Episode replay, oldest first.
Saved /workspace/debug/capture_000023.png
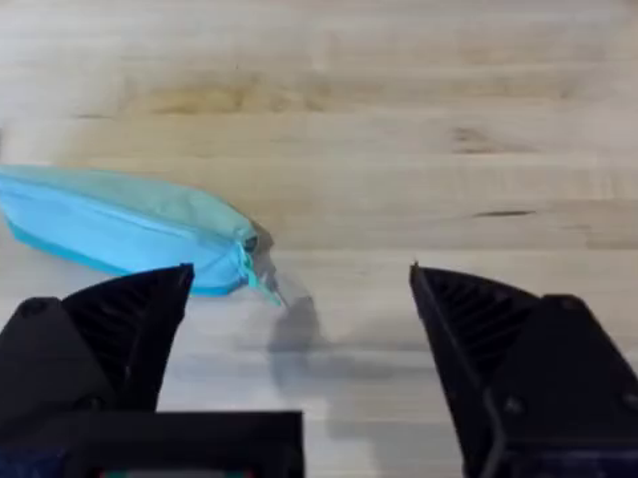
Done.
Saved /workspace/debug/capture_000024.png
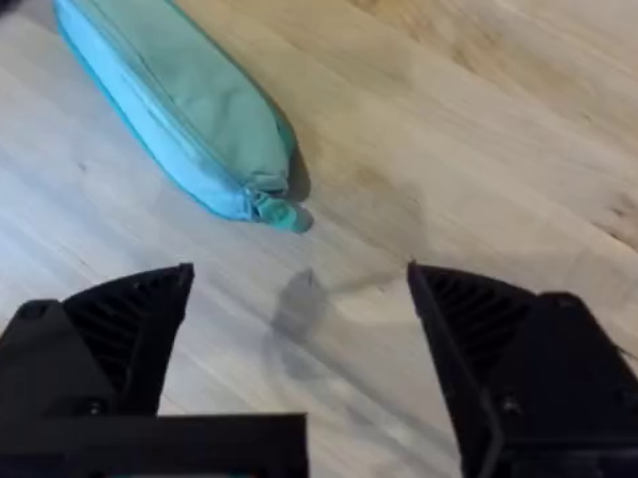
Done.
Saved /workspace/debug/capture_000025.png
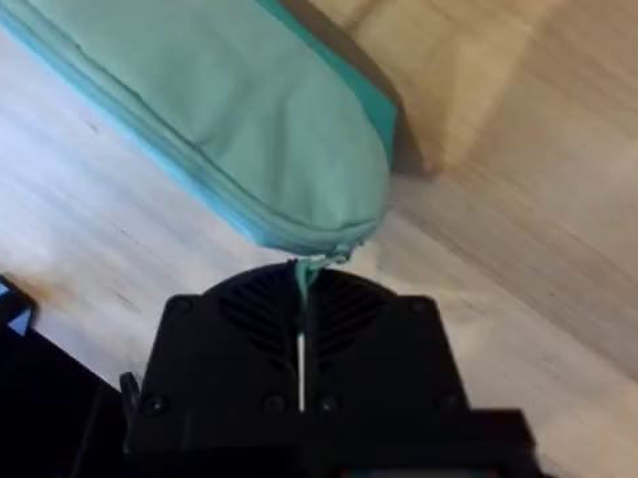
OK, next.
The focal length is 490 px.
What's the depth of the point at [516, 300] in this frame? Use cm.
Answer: 27 cm.
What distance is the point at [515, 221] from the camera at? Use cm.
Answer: 25 cm.
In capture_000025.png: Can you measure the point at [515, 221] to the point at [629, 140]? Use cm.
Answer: 6 cm.
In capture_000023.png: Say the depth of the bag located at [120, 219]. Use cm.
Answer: 35 cm.
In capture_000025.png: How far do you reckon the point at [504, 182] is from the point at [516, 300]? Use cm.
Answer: 7 cm.
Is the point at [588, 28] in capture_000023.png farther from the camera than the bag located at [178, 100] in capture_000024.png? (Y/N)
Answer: Y.
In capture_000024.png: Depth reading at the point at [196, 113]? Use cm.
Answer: 28 cm.
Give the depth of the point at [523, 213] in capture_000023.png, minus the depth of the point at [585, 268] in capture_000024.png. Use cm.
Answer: 12 cm.
